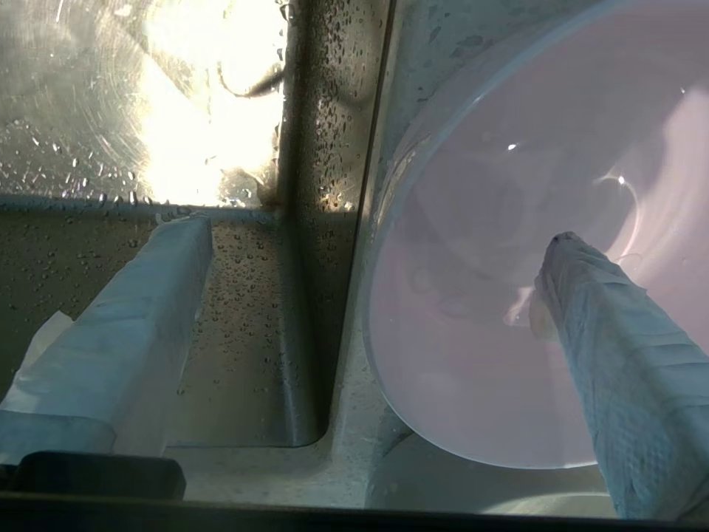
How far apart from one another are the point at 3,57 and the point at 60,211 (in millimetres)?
109

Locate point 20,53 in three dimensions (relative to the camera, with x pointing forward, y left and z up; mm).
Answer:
(309, 224, 143)

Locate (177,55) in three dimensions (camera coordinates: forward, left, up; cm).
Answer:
(32.0, 12.1, 14.4)

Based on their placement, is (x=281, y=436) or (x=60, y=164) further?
(x=60, y=164)

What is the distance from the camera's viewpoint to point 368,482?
217 mm

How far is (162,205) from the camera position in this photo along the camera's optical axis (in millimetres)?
367

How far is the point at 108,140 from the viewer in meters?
0.341

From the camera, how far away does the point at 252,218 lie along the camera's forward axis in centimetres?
37.9

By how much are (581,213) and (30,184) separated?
0.372 metres

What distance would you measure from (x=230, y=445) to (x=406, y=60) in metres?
0.182

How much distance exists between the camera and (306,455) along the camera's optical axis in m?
0.219

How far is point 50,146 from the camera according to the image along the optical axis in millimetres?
338

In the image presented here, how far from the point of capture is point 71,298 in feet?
0.940

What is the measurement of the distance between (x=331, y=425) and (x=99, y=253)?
0.218m

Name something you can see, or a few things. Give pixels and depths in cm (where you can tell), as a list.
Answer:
- pale pink bowl (487, 355)
- counter strip (346, 424): 20.1 cm

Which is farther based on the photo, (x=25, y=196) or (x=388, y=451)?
(x=25, y=196)

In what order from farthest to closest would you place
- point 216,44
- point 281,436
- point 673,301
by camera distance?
point 216,44 → point 281,436 → point 673,301

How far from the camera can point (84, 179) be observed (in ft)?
1.154
